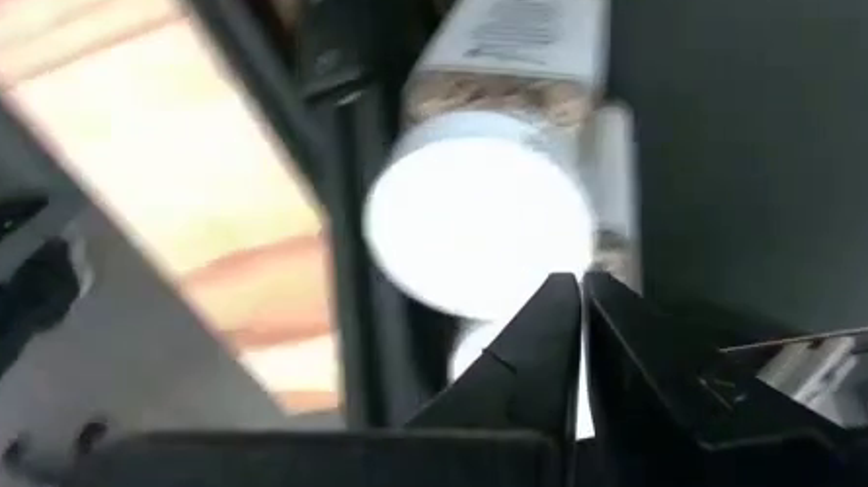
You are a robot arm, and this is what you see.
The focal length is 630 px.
Give me the side offset to the white round lid located at (480, 223), measured from the fingertips. Round it.
0.02 metres to the left
How far is the white-lidded spice jar located at (513, 57) from my fingertips?
(a) 0.14 metres
(b) 0.07 metres
(c) 0.21 metres
(d) 0.10 metres
b
distance from camera to the white round lid located at (480, 223)?
(a) 0.13 metres
(b) 0.03 metres
(c) 0.06 metres
(d) 0.28 metres
a
